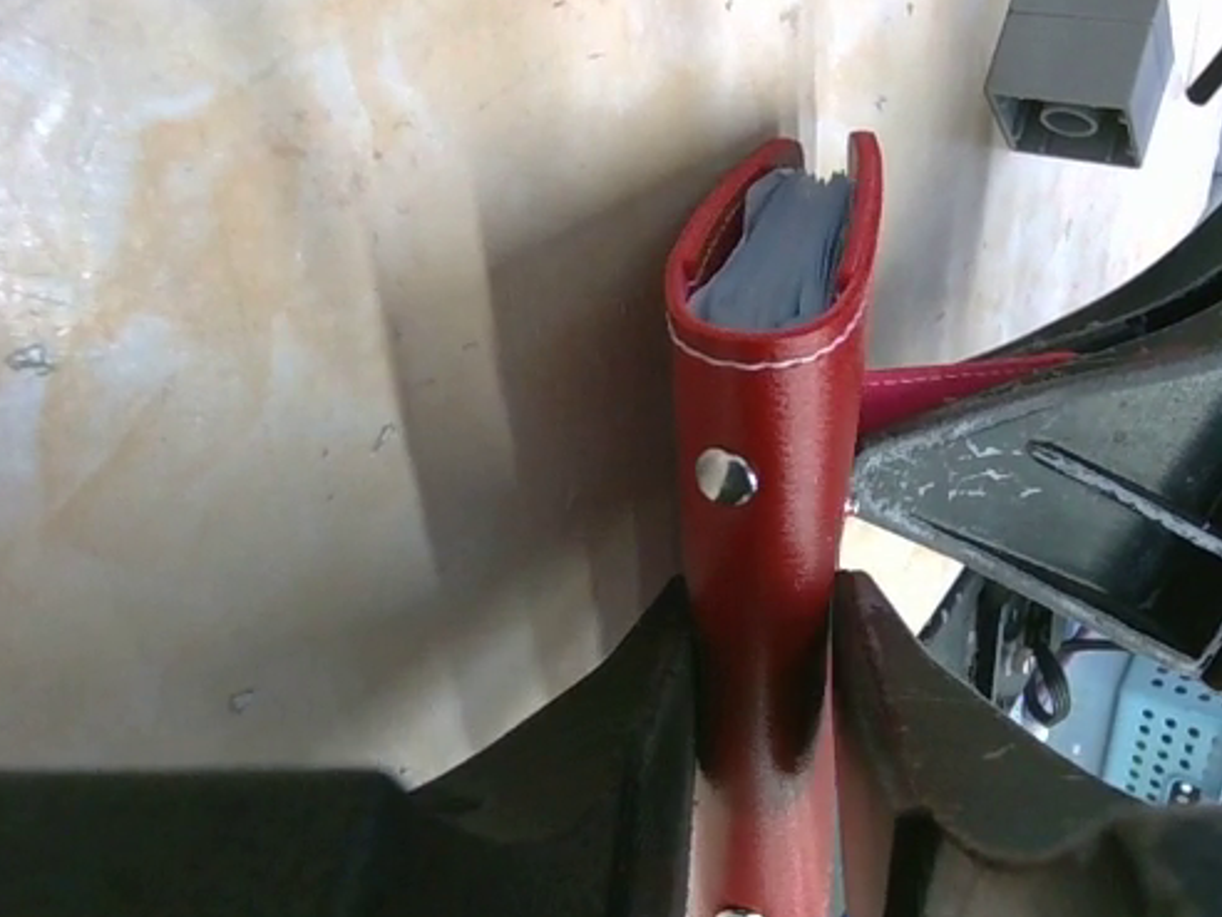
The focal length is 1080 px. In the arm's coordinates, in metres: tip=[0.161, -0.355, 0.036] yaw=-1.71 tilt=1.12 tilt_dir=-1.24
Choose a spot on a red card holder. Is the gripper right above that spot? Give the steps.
Red card holder: at (766, 383)
Where the gripper would land: (633, 555)
Gap right in the image ~ -0.024 m (measured in the arm's xy plane; from this camera angle, the point appears right of the landing spot)
Gap up in the image ~ 0.042 m
Image right, in the arm's axes = (cos(yaw), sin(yaw)) = (cos(-1.71), sin(-1.71)) = (-0.139, -0.990)
Image up, in the arm's axes = (-sin(yaw), cos(yaw)) = (0.990, -0.139)
Move = gap right * image right + gap up * image up = -0.024 * (-0.139, -0.990) + 0.042 * (0.990, -0.139) = (0.045, 0.018) m
New position = tip + move = (0.161, -0.355) + (0.045, 0.018) = (0.206, -0.337) m
Length of the move = sqrt(0.045**2 + 0.018**2) = 0.048 m
Lined up (within 0.02 m)? 0.048 >= 0.02, so no
